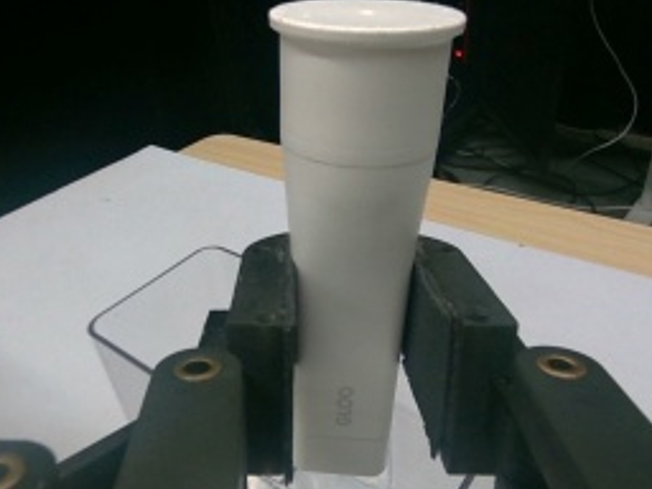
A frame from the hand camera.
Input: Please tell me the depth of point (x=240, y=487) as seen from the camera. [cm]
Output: 5.2 cm
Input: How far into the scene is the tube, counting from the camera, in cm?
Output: 8.0 cm
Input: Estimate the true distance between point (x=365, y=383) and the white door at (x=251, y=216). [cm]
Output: This photo doesn't show any white door.
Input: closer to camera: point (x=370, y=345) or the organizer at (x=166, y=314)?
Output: Point (x=370, y=345)
